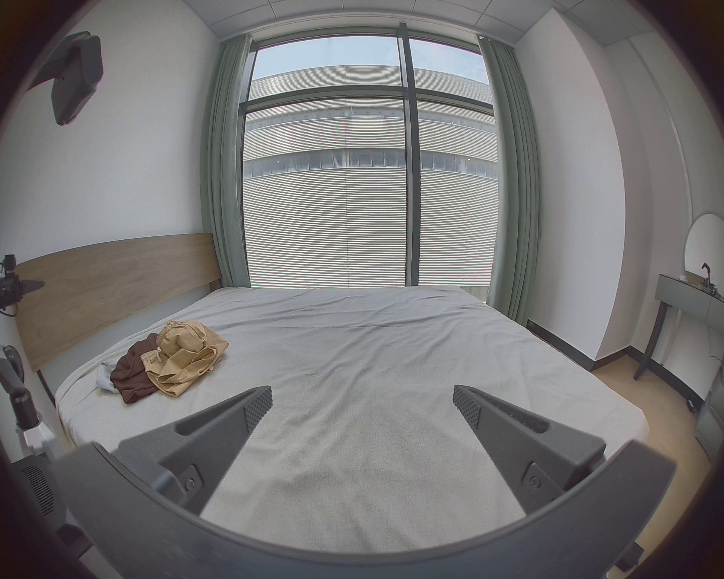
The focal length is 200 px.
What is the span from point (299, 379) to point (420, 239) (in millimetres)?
1278

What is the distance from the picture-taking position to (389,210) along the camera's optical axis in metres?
1.487

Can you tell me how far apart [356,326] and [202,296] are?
1.283 meters

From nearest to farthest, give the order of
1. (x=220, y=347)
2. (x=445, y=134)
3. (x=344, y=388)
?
(x=344, y=388) < (x=220, y=347) < (x=445, y=134)

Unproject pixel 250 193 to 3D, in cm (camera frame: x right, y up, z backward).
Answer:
(-93.3, 81.0, -141.5)

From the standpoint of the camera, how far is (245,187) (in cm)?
140.3

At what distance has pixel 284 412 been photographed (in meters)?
0.398

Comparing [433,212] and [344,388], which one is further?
[433,212]

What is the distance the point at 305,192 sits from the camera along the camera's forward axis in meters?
1.430

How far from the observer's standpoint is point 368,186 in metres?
1.433

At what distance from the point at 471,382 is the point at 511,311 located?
1.344 metres

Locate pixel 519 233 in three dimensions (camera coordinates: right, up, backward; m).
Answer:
(1.237, 0.439, -1.251)

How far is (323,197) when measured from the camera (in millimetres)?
1444

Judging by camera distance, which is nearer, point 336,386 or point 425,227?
point 336,386

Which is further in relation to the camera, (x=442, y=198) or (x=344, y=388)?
(x=442, y=198)

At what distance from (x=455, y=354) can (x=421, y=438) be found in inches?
13.80

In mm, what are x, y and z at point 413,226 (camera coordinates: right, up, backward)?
(383, 469, -1394)

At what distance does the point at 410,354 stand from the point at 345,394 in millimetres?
264

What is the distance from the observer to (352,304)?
1.100m

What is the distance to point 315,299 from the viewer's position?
3.966 ft

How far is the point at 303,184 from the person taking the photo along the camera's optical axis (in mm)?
1411

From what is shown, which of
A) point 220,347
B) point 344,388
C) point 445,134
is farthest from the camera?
point 445,134

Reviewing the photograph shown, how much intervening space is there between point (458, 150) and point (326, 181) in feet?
3.533
